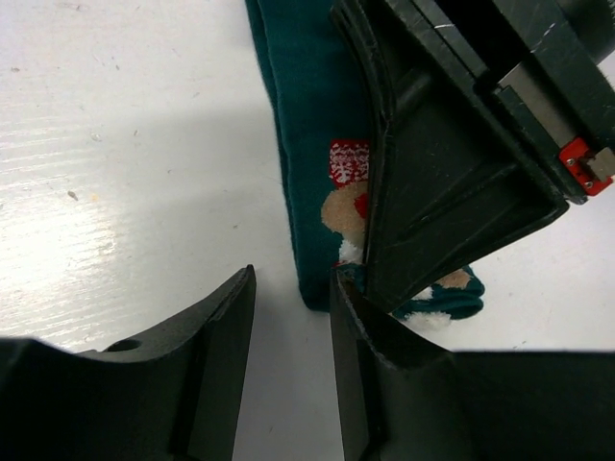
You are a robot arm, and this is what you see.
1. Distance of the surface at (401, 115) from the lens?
Roughly 11.6 centimetres
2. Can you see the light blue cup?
No
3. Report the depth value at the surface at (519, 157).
Roughly 11.4 centimetres
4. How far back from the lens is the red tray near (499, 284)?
No red tray in this image
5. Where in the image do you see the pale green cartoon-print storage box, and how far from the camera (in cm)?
No pale green cartoon-print storage box in view
